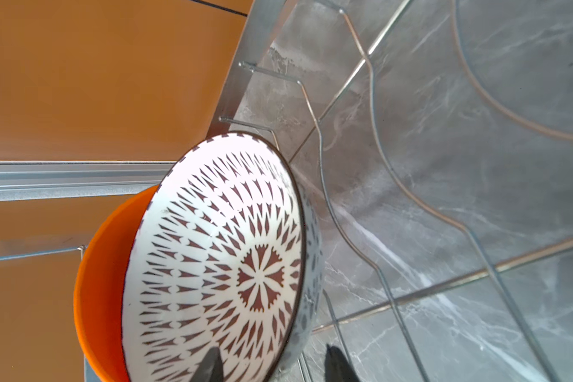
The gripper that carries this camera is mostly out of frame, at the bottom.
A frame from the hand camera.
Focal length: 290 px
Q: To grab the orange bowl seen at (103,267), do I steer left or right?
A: left
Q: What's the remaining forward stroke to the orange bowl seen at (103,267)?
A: 0.054m
